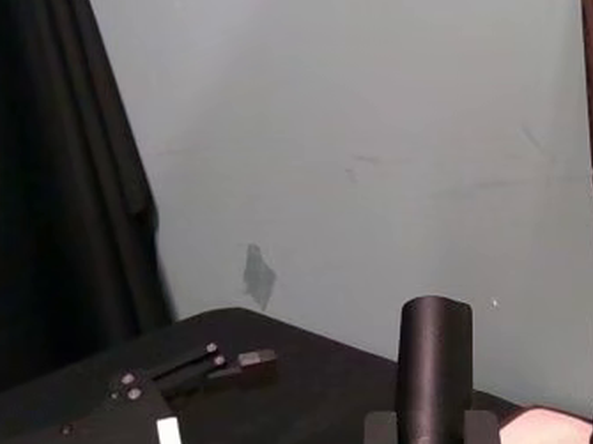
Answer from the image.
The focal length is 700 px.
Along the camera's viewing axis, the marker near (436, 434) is 157 mm out.
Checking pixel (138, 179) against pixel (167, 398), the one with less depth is pixel (167, 398).
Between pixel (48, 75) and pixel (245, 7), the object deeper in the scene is pixel (48, 75).
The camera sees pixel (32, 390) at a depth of 709 mm.
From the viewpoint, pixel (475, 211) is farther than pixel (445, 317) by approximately 322 mm.
